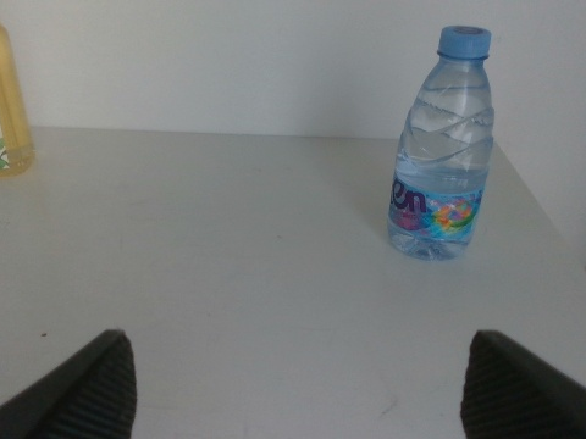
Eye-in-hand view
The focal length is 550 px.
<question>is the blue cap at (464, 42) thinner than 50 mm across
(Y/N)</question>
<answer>Y</answer>
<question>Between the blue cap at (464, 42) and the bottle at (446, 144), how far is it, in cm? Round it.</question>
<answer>approximately 7 cm</answer>
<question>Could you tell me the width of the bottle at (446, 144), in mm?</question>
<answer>approximately 62 mm</answer>
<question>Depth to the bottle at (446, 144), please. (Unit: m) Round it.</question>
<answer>approximately 0.38 m</answer>
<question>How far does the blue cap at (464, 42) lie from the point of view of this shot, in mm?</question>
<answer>approximately 346 mm</answer>
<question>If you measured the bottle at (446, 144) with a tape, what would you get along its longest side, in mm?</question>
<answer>approximately 169 mm</answer>
